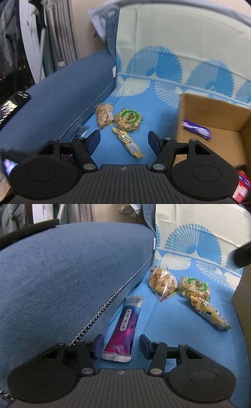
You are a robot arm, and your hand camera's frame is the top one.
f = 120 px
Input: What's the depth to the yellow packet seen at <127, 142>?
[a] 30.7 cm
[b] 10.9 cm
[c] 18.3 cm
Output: a
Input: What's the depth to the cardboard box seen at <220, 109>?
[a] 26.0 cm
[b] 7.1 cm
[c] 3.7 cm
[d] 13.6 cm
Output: a
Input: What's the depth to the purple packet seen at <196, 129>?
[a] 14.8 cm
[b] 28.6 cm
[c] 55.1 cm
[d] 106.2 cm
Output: b
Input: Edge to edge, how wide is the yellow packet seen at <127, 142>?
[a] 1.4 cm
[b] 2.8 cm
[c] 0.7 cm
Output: b
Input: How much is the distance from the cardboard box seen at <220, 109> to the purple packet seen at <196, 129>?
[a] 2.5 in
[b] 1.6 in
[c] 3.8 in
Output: c
